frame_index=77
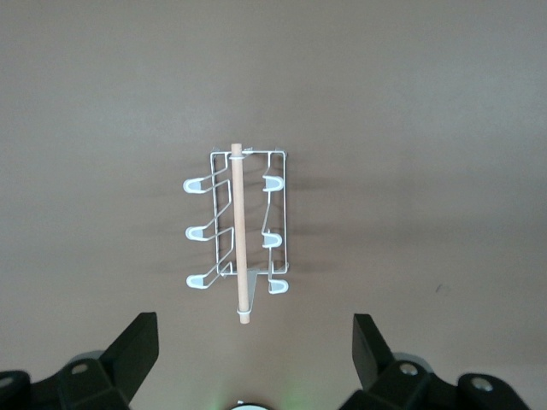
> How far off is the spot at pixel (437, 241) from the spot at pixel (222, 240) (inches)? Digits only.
16.0
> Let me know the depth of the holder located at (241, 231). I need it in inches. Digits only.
17.3
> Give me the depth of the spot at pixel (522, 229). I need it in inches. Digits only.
24.2
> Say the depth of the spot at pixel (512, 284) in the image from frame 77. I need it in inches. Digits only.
25.0
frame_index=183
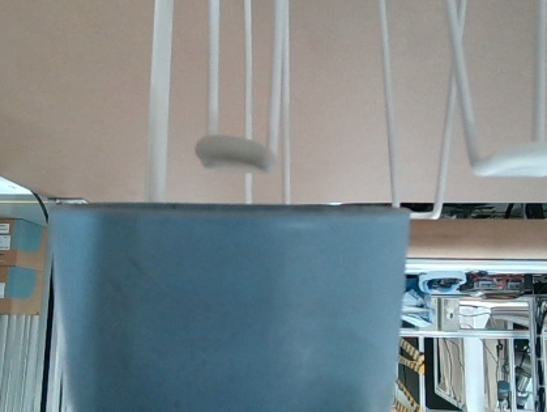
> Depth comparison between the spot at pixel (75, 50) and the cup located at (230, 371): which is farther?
spot at pixel (75, 50)
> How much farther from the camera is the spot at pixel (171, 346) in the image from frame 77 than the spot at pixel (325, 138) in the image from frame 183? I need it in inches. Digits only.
4.0
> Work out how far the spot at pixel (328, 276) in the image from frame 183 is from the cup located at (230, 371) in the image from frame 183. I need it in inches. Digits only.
0.9
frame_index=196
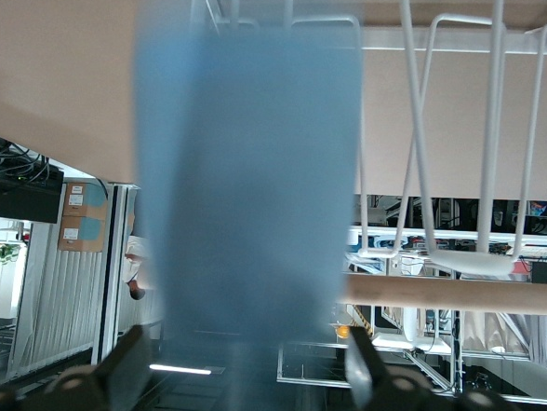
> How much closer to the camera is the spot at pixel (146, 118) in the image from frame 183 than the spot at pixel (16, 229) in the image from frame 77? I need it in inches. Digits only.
3.9
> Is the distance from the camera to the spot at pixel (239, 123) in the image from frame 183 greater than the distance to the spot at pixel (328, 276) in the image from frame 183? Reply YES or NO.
YES
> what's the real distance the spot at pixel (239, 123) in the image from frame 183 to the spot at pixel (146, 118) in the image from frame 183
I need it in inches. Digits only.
3.7
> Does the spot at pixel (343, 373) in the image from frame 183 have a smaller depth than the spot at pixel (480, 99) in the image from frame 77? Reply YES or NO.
YES
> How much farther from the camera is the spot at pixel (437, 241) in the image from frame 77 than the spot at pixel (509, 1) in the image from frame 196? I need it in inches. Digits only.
15.8
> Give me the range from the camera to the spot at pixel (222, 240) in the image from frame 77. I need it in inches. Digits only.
24.7
